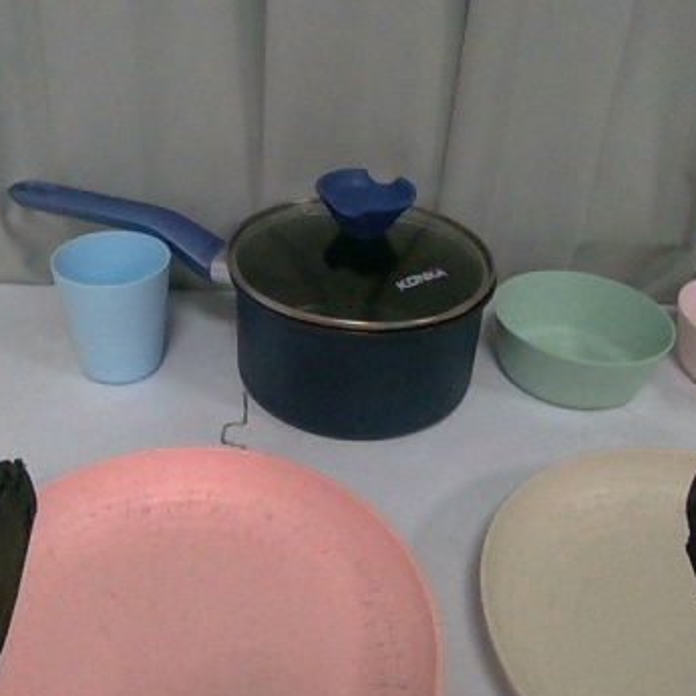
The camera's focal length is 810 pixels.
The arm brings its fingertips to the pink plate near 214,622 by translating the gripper 1 inch left, 10 inches down and 7 inches forward.
